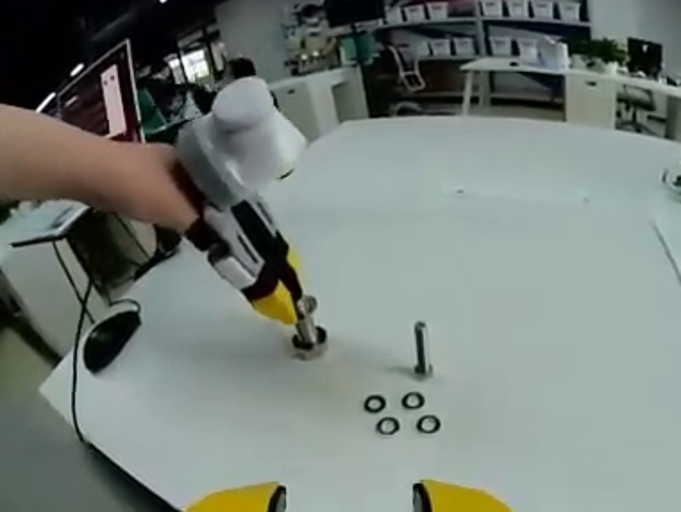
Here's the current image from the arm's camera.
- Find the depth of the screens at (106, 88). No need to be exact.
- 63 cm
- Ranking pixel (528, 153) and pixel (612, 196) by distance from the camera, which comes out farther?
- pixel (528, 153)
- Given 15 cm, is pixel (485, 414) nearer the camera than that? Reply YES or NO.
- NO
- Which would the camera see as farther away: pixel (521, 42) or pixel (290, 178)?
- pixel (521, 42)
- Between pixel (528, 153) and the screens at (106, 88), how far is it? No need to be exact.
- 91 cm
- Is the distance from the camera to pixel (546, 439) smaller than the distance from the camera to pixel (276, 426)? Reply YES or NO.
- YES
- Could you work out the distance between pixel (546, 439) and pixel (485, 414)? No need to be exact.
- 6 cm
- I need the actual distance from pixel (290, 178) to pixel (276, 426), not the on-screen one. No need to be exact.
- 65 cm
